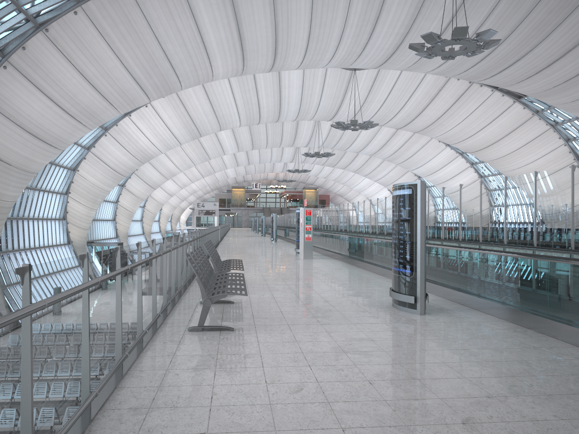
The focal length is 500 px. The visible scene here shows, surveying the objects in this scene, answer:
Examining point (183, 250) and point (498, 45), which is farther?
point (498, 45)

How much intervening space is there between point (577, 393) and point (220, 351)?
3.09 m

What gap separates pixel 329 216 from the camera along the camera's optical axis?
27.8 m

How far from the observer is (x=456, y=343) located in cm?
535

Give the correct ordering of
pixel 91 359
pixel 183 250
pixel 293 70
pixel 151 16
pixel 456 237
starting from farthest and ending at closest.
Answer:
pixel 293 70
pixel 151 16
pixel 456 237
pixel 183 250
pixel 91 359

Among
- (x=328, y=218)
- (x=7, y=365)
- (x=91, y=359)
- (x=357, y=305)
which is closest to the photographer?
(x=7, y=365)

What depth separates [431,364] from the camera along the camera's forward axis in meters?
4.57

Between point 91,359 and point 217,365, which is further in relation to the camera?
point 217,365

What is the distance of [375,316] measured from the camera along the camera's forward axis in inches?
271

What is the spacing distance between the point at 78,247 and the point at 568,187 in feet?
150

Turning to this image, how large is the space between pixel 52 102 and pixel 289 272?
19836 mm

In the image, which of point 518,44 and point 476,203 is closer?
point 476,203

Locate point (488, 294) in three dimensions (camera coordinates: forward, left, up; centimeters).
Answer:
(732, -291, -113)

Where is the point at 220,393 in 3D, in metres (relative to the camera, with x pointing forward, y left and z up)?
(3.75, 0.51, -1.32)

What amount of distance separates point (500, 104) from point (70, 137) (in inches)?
1409

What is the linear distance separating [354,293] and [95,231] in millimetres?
50341

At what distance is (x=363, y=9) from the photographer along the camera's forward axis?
2690 centimetres

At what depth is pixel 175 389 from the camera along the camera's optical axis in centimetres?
384

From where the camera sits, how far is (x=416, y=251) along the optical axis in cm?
705

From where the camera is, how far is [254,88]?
4331cm

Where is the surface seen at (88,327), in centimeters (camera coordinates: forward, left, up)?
(338, 135, -74)

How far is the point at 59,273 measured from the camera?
2.94 m

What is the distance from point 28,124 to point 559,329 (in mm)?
27727
